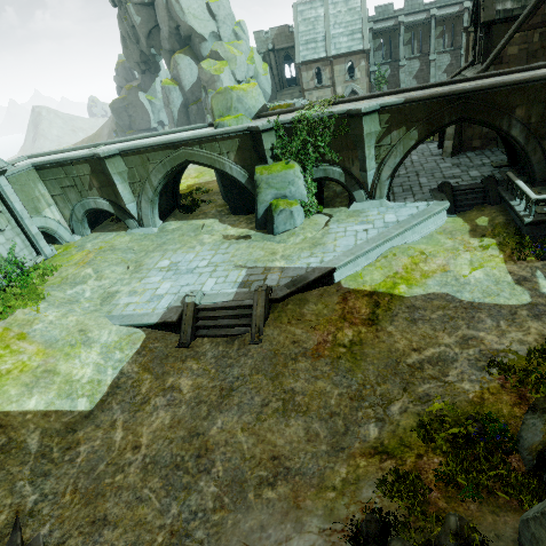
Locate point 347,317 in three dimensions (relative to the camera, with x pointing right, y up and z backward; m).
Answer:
(2.90, -1.75, -13.73)

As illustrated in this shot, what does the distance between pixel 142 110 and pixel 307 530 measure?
73.0m

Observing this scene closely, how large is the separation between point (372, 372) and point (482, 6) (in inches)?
920

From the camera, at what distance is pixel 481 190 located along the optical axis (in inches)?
758

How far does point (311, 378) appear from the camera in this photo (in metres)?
11.8

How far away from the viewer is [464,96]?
55.9 ft

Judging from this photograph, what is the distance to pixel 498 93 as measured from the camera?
16.6m

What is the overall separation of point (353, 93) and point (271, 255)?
37620 millimetres

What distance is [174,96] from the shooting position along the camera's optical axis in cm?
5135

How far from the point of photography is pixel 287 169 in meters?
19.6

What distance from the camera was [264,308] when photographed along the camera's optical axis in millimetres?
14170

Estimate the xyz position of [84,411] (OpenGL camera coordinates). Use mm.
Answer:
(-6169, -4632, -12436)

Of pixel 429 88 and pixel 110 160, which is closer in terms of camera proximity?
pixel 429 88

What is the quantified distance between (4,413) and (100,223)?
17.8 m

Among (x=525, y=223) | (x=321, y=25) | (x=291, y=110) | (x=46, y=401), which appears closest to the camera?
(x=46, y=401)

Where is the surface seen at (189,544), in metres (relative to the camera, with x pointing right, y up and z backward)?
(-1.97, -6.47, -8.42)

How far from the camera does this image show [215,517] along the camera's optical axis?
349 inches

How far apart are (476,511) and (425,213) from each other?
47.1 ft

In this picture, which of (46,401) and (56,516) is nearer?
(56,516)

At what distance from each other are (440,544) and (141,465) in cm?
809

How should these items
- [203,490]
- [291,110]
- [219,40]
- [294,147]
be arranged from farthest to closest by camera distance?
[219,40], [291,110], [294,147], [203,490]

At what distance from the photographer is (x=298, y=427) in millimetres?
10595
